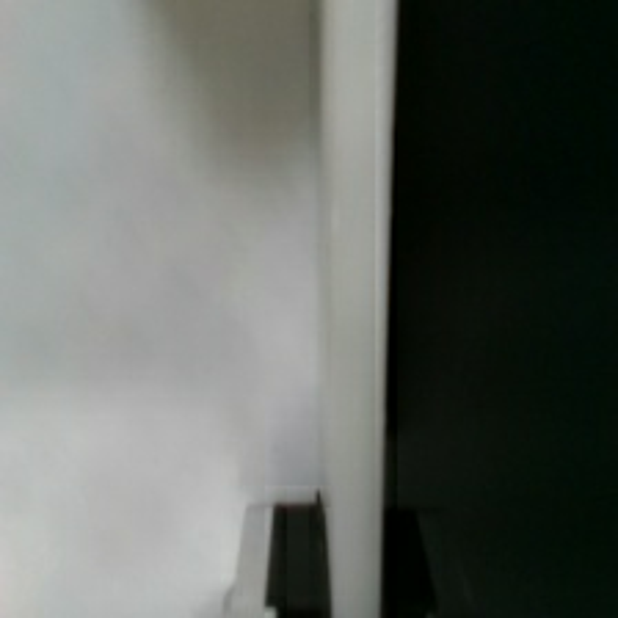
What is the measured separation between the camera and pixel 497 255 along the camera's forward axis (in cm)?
10.1
